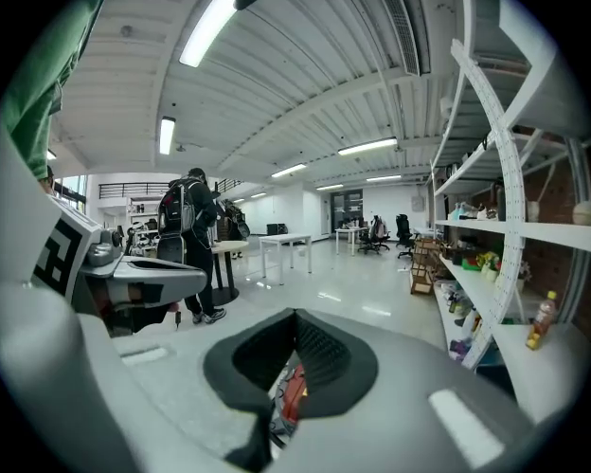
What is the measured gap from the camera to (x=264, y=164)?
3.879 m

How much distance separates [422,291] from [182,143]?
5.044m

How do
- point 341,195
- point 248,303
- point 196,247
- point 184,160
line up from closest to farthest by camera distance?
point 196,247, point 248,303, point 184,160, point 341,195

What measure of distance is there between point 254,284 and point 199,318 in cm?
107.2

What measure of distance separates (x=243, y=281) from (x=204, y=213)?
5.136 feet

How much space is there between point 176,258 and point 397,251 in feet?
17.350

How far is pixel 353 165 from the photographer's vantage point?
4262 millimetres

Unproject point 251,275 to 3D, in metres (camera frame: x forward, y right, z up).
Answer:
(2.661, -0.859, -0.757)

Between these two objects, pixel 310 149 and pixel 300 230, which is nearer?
pixel 310 149

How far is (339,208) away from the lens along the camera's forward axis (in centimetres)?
585.8

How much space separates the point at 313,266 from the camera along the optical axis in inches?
121.97

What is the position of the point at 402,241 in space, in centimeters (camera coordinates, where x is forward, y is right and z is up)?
(328.9, 289.1, -12.8)

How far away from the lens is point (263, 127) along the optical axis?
7.552ft

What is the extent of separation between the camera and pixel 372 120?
2010mm

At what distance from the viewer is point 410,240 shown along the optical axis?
315.6 cm

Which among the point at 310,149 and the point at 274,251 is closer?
the point at 310,149

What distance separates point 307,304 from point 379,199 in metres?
5.348

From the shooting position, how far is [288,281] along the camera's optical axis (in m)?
2.394

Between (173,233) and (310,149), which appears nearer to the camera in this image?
(173,233)

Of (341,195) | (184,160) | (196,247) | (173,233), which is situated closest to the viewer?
(173,233)

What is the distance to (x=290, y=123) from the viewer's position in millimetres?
1989

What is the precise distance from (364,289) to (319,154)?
3.495m

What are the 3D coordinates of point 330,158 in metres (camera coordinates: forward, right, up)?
(3.686, 0.976, 2.209)
